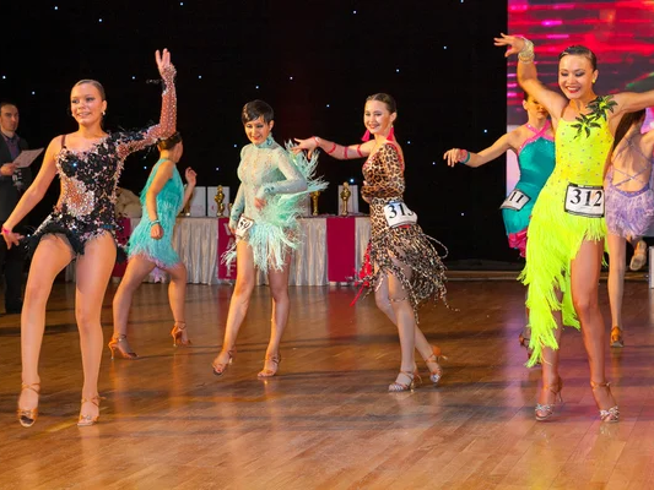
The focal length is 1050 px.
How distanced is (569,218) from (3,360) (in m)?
3.54

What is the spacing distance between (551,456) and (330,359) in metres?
2.37

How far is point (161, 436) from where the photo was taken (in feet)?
14.0

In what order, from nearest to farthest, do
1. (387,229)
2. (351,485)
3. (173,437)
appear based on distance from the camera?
1. (351,485)
2. (173,437)
3. (387,229)

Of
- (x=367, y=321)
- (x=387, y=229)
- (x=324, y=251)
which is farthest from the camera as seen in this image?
(x=324, y=251)

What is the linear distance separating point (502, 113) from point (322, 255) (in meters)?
2.84

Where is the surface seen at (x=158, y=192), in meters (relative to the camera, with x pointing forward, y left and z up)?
(6.35, 1.02, 0.32)

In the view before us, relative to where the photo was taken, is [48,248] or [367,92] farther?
[367,92]

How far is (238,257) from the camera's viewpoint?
18.3 ft

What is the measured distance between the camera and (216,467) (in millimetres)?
3786

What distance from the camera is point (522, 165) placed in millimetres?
6030

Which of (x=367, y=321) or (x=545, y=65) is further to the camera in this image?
(x=545, y=65)

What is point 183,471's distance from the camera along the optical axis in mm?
3741

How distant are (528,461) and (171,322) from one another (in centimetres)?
434

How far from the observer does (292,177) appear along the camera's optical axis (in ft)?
17.8

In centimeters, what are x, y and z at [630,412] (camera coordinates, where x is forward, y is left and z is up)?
(459, -134, -74)

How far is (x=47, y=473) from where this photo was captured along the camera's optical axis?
3.73 m

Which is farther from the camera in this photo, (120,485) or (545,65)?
(545,65)

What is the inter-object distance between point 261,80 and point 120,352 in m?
6.58

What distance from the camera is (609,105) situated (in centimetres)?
424

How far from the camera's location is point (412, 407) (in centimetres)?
476

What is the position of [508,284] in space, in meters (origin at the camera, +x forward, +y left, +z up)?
(10.53, -1.83, -0.40)

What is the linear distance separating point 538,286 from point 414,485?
1.31 m
